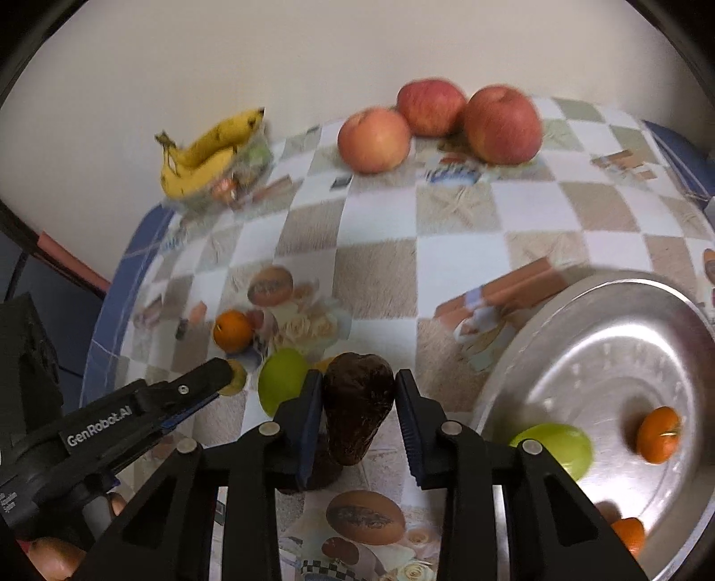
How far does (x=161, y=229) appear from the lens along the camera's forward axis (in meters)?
0.447

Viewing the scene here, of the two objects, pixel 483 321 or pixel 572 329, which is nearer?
pixel 572 329

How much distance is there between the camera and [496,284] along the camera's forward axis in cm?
16.8

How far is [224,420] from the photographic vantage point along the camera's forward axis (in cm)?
20.8

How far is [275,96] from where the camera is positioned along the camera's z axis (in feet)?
1.021

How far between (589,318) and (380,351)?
0.470ft

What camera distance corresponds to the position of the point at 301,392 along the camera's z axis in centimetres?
10.4

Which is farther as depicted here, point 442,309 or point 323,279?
point 323,279

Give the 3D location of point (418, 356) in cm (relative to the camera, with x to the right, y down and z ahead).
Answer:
(4.1, 3.2, 17.4)

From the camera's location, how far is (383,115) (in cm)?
21.1

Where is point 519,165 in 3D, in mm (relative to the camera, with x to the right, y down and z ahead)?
(155, -135, 201)

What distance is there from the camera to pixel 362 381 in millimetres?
118

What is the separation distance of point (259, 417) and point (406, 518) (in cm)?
13.4

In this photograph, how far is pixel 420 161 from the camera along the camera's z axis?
249mm

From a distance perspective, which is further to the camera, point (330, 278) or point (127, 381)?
point (127, 381)

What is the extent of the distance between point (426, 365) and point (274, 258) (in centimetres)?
17.4

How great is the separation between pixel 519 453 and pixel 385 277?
0.512 ft
